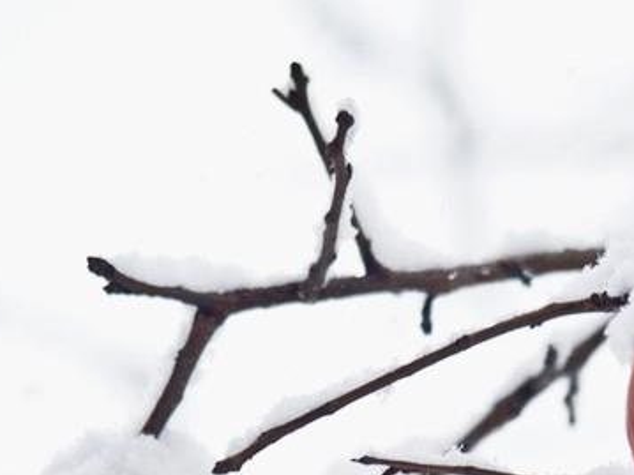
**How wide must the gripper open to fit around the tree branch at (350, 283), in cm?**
0.6 cm

